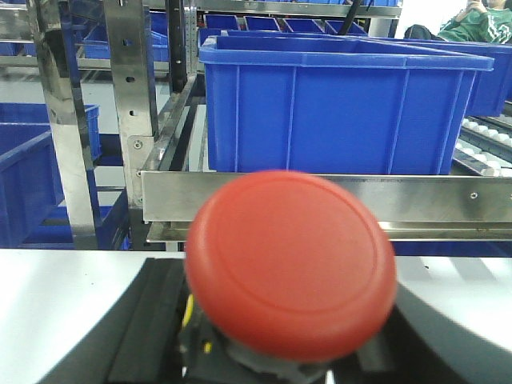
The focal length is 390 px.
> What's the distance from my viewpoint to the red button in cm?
7.8 cm or so.
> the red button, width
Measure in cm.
Close to 4.4 cm.
